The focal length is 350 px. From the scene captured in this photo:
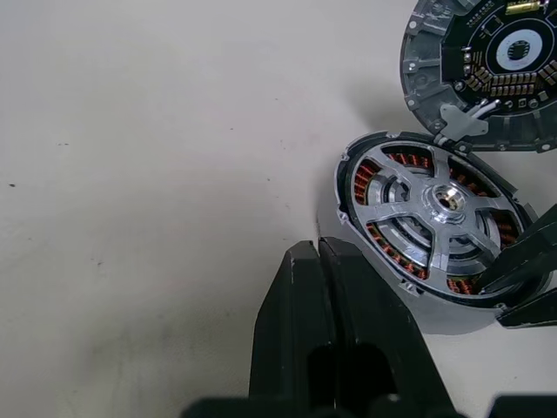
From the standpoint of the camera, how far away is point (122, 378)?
0.103 meters

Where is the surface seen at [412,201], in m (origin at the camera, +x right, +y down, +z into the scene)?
(0.056, -0.004, 0.142)

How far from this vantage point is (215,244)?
0.443ft

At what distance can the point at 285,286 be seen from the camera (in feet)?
0.239

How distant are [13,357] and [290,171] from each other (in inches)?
4.96

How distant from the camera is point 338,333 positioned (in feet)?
0.215

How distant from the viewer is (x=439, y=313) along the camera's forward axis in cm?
12.4

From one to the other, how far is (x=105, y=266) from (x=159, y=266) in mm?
18

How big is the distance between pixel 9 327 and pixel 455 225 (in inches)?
6.35

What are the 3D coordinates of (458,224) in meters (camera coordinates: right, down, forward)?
(0.073, 0.005, 0.140)

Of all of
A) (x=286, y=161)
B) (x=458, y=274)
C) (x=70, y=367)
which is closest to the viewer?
(x=70, y=367)

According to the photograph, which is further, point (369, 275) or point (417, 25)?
point (417, 25)

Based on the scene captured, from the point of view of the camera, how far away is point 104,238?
12.7cm

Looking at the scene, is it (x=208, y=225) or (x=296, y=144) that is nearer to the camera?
(x=208, y=225)

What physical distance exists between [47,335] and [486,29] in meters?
0.201

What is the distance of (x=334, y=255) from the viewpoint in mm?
80

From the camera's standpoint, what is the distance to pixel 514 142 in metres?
0.153

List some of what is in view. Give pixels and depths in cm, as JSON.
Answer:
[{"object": "lid", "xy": [497, 73], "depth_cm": 14.8}, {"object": "housing", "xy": [440, 315], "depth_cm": 12.5}]
